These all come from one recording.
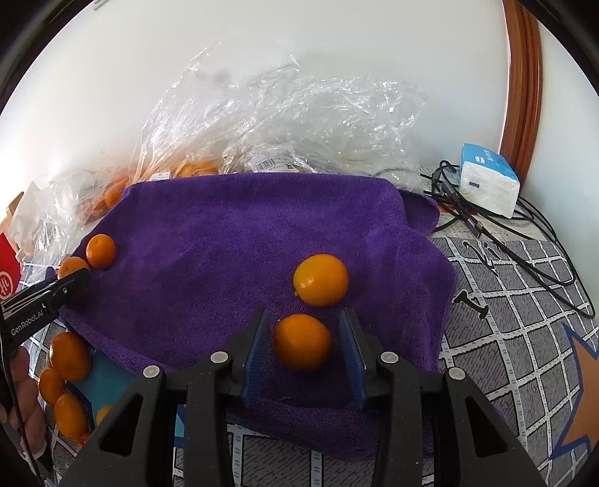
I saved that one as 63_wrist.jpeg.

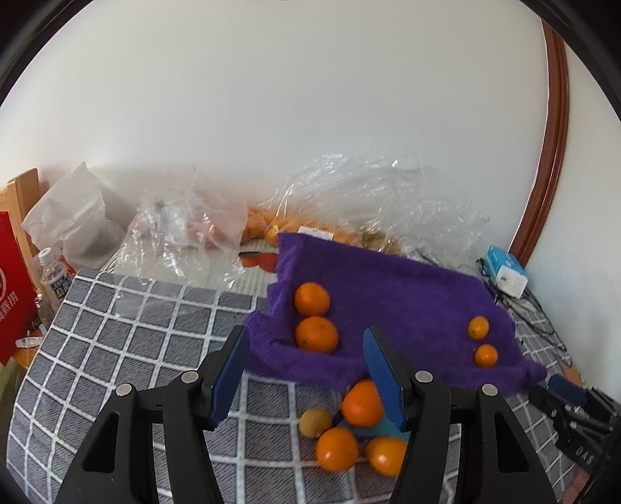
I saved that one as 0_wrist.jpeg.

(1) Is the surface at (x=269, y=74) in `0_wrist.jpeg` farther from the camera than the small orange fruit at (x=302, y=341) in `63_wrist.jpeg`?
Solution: Yes
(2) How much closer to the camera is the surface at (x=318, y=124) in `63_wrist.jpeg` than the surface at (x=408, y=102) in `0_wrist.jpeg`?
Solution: 81 mm
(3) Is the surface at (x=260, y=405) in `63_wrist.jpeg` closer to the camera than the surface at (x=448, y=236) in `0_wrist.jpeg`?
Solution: Yes
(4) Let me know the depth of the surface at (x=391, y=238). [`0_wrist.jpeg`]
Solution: 396 mm
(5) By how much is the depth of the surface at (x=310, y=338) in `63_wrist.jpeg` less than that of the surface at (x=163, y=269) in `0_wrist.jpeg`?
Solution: 161 mm
